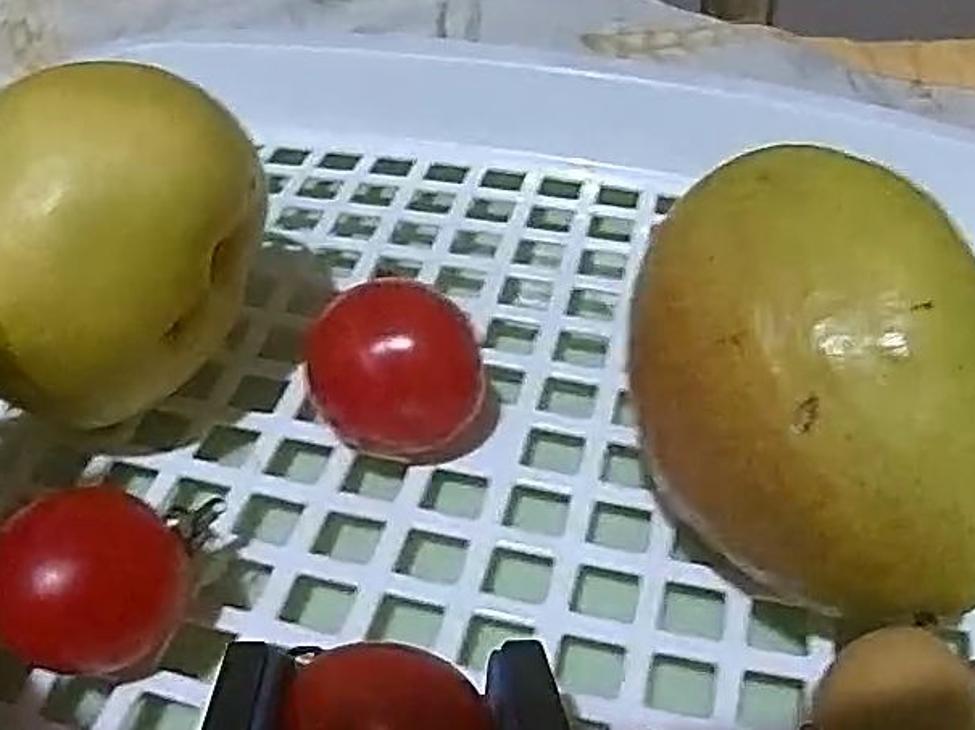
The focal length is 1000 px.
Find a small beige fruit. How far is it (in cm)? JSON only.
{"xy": [904, 705], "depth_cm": 12.0}
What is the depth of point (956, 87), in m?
0.313
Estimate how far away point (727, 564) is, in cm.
16.7
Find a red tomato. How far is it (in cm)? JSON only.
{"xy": [384, 725], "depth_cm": 10.6}
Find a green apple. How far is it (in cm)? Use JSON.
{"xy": [89, 224], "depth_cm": 15.9}
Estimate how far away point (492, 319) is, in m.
0.220
